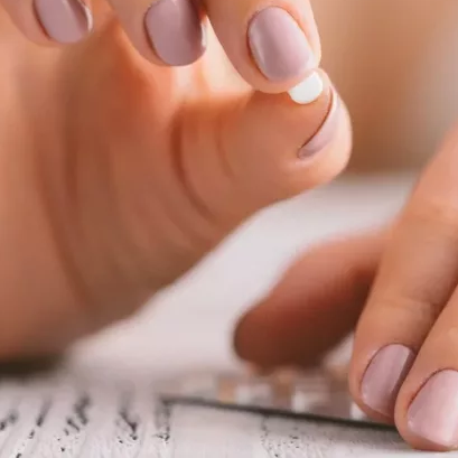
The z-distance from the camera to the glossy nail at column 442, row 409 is 24.2 centimetres.
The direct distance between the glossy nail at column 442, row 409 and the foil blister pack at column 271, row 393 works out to 4.4 centimetres.
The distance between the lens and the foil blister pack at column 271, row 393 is 27.3 centimetres.
